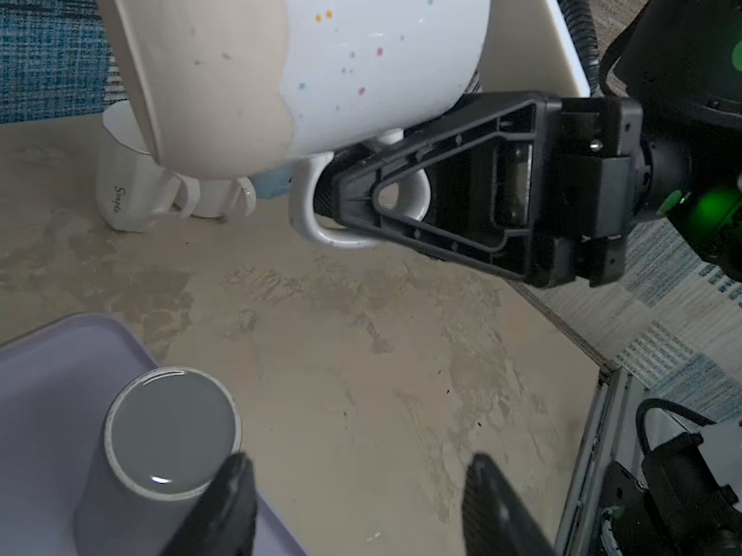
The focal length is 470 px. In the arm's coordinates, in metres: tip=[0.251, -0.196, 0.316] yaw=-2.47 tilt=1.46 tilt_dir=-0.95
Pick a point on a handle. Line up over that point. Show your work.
Handle: at (412, 190)
Going straight down, the gripper lands: below the image
Gap right in the image ≈ 0.018 m
Gap up in the image ≈ 0.101 m
Image right, in the arm's axes = (cos(yaw), sin(yaw)) = (cos(-2.47), sin(-2.47)) = (-0.783, -0.622)
Image up, in the arm's axes = (-sin(yaw), cos(yaw)) = (0.622, -0.783)
Move = gap right · image right + gap up · image up = 0.018 · (-0.783, -0.622) + 0.101 · (0.622, -0.783) = (0.049, -0.090) m
Target = tip + move = (0.251, -0.196) + (0.049, -0.090) = (0.300, -0.286) m
Length of the move = √(0.049² + (-0.090)²) = 0.102 m
Already lined up (within 0.02 m)? 0.102 ≥ 0.02, so no
